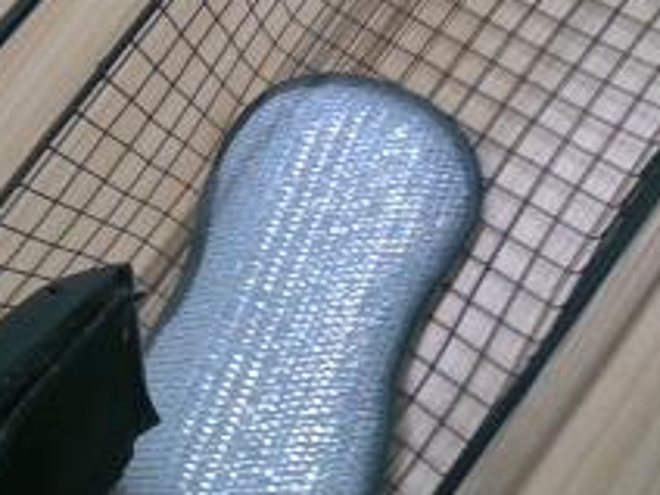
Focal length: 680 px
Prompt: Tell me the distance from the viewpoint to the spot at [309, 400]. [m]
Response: ~0.210 m

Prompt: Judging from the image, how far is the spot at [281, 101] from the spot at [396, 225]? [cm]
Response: ~6.2 cm

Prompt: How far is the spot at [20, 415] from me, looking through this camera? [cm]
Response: ~6.4 cm

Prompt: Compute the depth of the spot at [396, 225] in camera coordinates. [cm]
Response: ~21.9 cm

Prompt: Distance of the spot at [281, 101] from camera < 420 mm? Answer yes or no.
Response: yes

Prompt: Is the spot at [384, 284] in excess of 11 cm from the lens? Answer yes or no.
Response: yes

